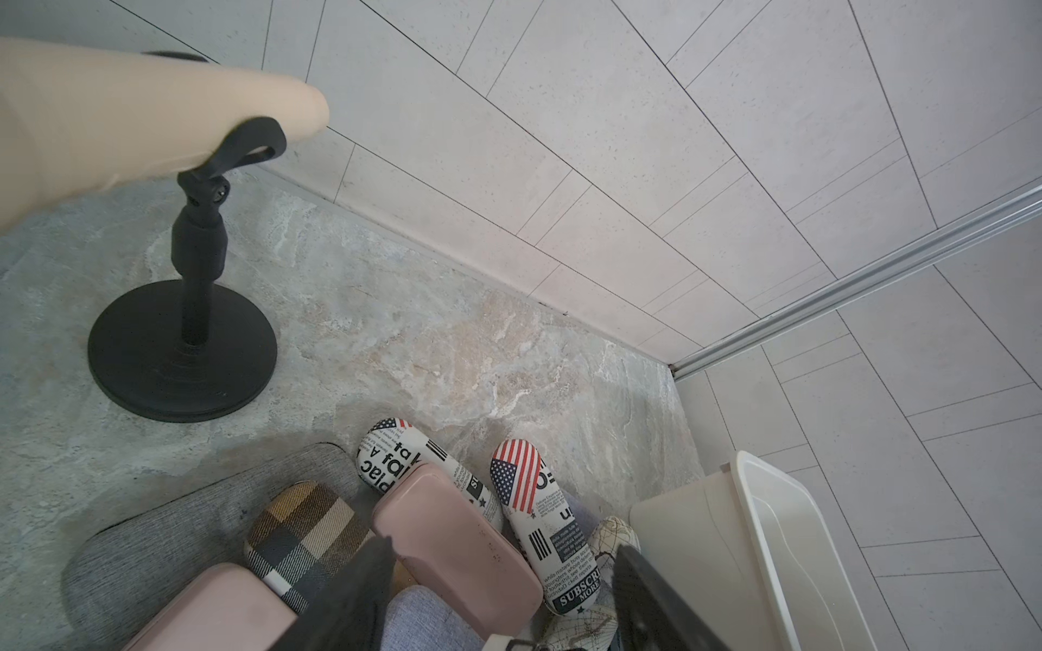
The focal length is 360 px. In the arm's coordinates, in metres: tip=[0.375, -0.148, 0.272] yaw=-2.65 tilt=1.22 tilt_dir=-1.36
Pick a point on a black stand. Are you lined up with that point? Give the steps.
Black stand: at (186, 338)
Spot straight below the gripper: (287, 608)
Offset right in the image ≈ -0.126 m
Offset up in the image ≈ 0.152 m
Image right, in the arm's axes = (cos(yaw), sin(yaw)) = (cos(-2.65), sin(-2.65)) = (-0.882, -0.472)
Image up, in the arm's axes = (-sin(yaw), cos(yaw)) = (0.472, -0.882)
Move = offset right × image right + offset up × image up = -0.126 × (-0.882, -0.472) + 0.152 × (0.472, -0.882) = (0.183, -0.075) m
Goal = tip + move = (0.375, -0.148) + (0.183, -0.075) = (0.558, -0.223) m
Length of the move = √(0.183² + (-0.075)²) = 0.198 m
Lined up (within 0.02 m)? 0.198 ≥ 0.02, so no
